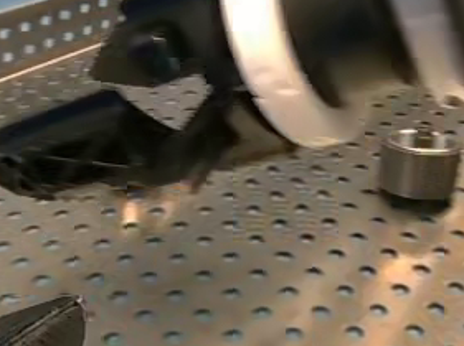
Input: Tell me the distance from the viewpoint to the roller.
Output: 286 mm.
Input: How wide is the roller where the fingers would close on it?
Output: 35 mm.
